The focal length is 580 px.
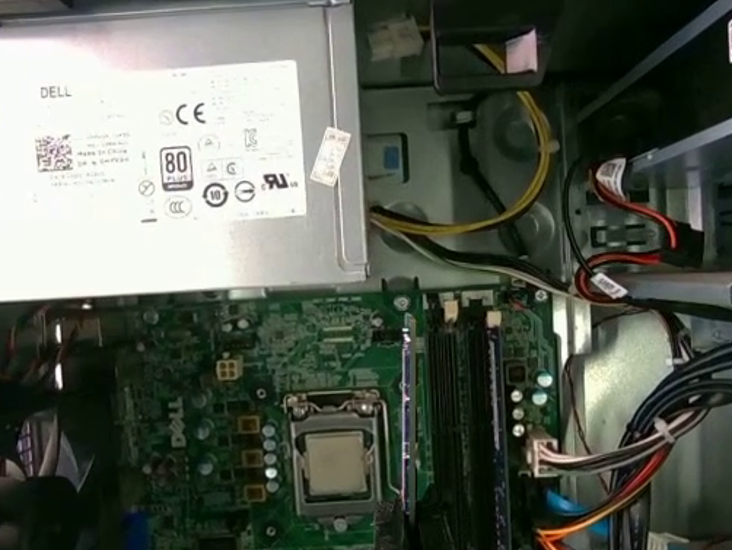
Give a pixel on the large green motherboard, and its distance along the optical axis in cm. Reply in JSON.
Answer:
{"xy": [203, 407], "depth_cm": 30.4}

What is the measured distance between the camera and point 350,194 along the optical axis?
6.29 inches

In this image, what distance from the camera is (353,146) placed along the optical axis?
0.524 ft

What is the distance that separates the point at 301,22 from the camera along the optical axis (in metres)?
0.16

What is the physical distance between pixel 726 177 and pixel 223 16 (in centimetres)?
23.9

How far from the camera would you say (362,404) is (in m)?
0.30

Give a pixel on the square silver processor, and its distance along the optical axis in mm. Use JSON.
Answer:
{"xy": [336, 463], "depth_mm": 297}

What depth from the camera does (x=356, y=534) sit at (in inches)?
11.82

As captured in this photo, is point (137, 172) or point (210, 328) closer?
point (137, 172)

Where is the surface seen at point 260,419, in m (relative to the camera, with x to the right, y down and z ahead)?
(-0.055, 0.076, 0.301)

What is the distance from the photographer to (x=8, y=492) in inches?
7.52

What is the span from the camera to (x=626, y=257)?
252mm

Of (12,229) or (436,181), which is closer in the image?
(12,229)

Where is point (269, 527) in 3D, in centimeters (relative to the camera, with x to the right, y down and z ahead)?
(-5.2, 13.5, 30.3)

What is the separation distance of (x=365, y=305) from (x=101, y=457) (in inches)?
5.57

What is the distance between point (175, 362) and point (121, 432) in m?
0.05

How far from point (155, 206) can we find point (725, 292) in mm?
166

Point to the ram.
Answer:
(406,423)

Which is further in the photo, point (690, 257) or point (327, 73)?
point (690, 257)

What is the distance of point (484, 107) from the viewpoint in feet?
1.02
